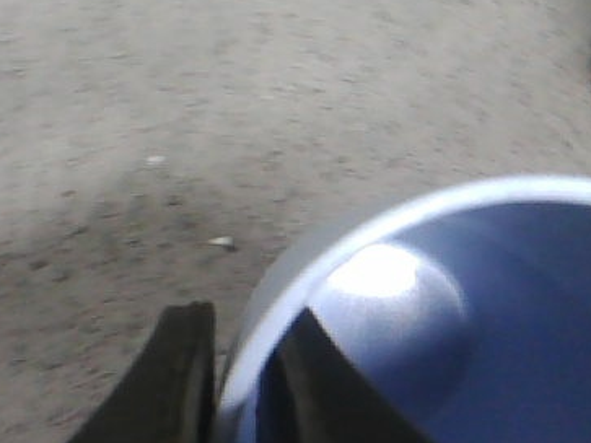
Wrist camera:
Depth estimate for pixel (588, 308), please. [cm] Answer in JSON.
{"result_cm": 14.8}
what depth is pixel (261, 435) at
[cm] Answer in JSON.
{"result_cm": 11.3}
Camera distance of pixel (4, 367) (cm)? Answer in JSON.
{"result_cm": 24.0}
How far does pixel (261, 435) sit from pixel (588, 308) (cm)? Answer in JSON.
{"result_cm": 6.8}
